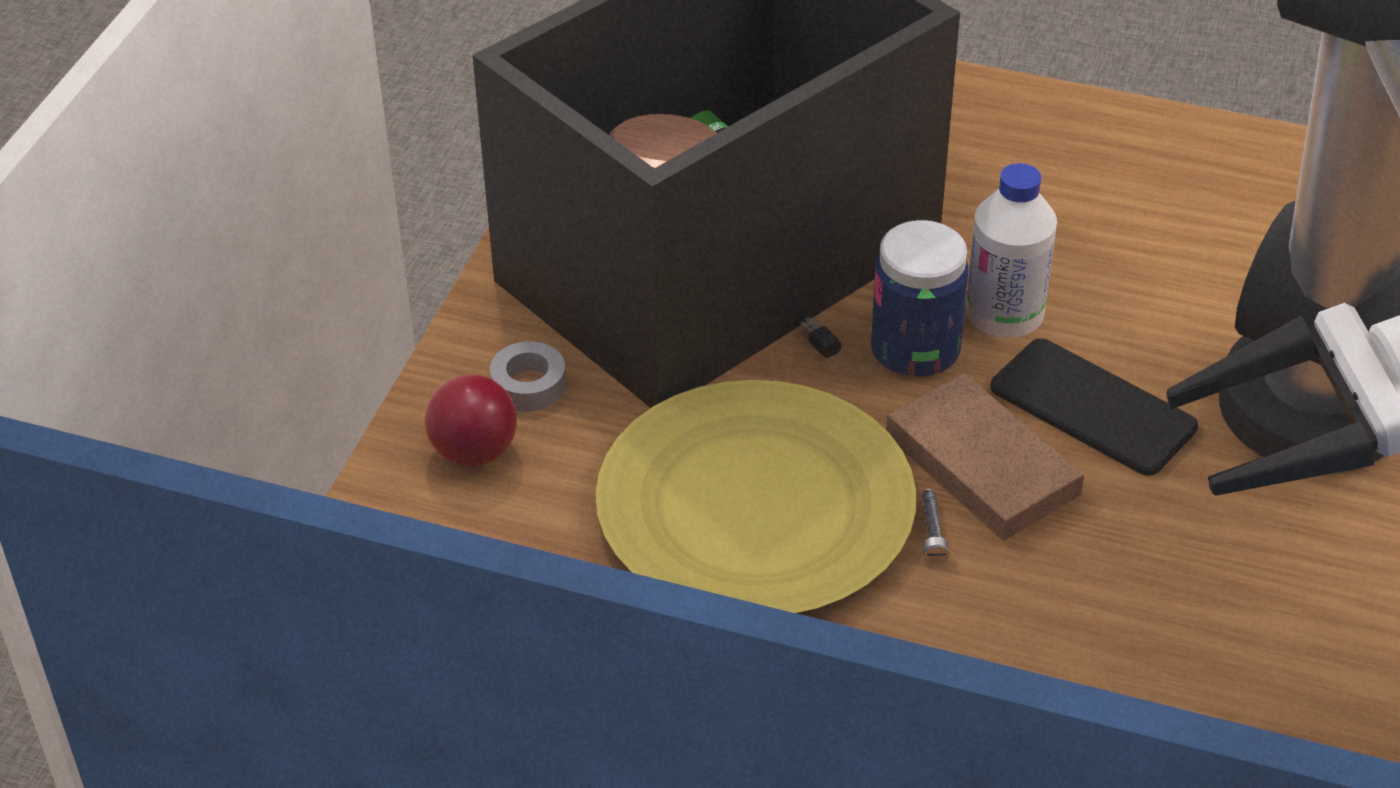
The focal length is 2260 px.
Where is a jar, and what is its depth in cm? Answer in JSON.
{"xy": [919, 298], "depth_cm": 164.8}
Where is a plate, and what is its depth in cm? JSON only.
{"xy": [757, 494], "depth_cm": 162.2}
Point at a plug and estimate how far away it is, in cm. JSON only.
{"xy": [821, 337], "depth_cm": 172.3}
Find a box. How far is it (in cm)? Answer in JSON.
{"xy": [984, 456], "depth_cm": 162.1}
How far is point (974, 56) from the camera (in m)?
3.252
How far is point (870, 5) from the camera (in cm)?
172.6
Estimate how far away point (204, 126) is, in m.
1.910
